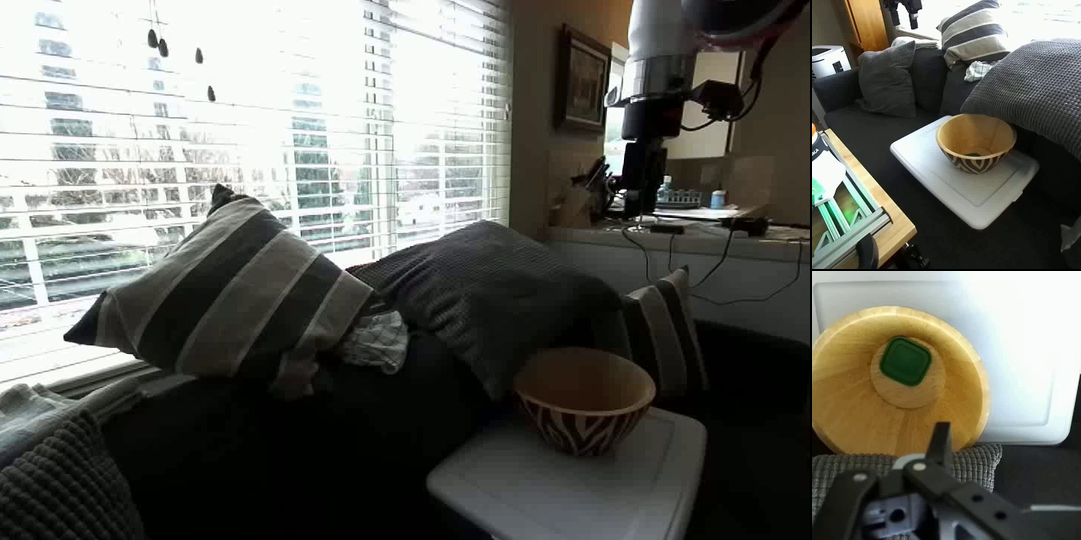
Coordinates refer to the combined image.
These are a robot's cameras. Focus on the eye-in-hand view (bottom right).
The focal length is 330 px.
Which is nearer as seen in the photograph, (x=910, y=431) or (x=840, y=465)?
(x=840, y=465)

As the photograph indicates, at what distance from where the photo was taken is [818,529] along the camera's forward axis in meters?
0.090

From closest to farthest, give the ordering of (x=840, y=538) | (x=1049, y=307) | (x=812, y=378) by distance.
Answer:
(x=840, y=538) < (x=812, y=378) < (x=1049, y=307)

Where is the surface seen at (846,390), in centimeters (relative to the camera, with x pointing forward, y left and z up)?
(64.5, 18.7, 2.9)

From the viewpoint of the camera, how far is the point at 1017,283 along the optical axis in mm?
620

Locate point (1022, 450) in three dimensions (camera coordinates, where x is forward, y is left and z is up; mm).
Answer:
(746, -174, -103)

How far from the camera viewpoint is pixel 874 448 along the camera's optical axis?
0.643 metres

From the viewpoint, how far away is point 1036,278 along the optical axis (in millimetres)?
614

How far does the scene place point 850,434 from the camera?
2.068 feet

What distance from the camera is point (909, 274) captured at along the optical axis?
0.614 meters

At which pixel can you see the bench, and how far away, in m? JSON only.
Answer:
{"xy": [1019, 349], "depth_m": 0.675}

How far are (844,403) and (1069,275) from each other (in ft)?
1.606

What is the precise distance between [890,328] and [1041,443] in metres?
0.431

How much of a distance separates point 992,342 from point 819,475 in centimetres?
40.3

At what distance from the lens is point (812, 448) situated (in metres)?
0.782

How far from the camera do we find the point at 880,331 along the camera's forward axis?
610 mm

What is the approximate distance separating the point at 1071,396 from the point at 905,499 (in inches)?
26.41

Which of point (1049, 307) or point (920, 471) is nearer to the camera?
point (920, 471)
